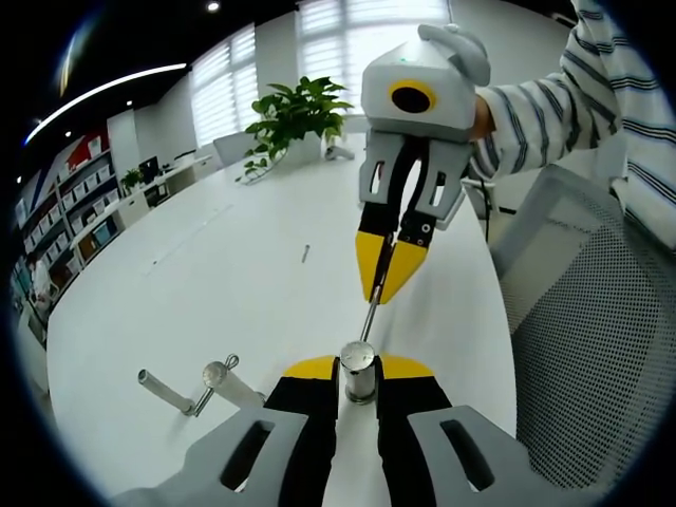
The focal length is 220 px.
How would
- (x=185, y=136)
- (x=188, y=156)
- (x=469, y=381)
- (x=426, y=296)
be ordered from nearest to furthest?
(x=469, y=381) < (x=426, y=296) < (x=188, y=156) < (x=185, y=136)

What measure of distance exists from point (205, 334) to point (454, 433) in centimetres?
24.9

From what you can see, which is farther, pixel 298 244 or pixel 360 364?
pixel 298 244

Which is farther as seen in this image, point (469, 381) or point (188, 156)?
point (188, 156)

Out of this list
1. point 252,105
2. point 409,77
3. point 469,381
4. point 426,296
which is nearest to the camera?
point 409,77

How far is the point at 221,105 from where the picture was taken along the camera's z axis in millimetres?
2360

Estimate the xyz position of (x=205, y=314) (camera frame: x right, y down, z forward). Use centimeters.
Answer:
(-17.9, 6.8, 22.3)

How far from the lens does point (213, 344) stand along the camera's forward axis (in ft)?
0.618

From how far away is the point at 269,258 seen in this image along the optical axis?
1.006 feet

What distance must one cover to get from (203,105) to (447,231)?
4.176 metres

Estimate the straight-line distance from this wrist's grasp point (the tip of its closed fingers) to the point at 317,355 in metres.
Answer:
0.080

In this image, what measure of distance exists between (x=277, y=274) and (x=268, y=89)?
293.2cm

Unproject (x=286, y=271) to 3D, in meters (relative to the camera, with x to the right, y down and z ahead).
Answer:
(-0.085, 0.018, 0.279)

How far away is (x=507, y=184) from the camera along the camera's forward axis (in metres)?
1.861

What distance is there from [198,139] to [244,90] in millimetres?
1427

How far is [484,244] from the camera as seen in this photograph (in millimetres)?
300

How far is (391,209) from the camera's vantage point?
0.152 meters

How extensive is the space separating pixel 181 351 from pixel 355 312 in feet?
0.669

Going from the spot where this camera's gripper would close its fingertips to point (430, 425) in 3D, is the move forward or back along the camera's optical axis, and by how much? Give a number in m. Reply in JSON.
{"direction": "back", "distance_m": 0.066}

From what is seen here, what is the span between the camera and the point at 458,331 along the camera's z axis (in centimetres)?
19.0

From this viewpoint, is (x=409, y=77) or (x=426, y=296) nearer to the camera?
(x=409, y=77)

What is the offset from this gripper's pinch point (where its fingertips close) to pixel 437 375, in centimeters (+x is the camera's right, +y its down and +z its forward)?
(6.7, 3.9, 4.3)

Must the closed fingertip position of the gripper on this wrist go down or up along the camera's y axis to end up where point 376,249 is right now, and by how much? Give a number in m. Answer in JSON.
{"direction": "up", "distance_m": 0.064}

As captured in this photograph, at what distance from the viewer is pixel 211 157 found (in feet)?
8.010

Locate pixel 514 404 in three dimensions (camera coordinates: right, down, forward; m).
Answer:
(0.135, 0.122, 0.119)

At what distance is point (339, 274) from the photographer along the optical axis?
270 millimetres

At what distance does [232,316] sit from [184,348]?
7.4 centimetres
